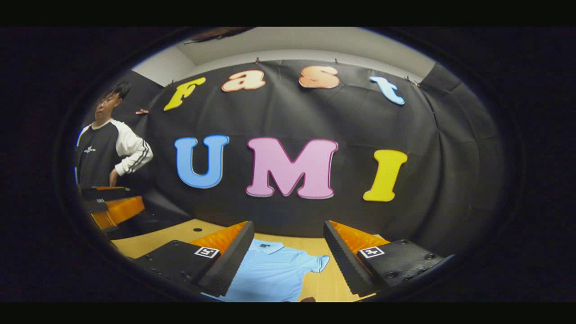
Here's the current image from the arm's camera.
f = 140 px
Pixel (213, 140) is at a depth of 51 centimeters.
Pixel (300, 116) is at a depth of 46 centimeters.
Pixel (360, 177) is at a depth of 49 centimeters.
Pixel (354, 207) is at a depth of 53 centimeters.
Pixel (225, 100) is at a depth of 47 centimeters.
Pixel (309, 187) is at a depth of 53 centimeters.
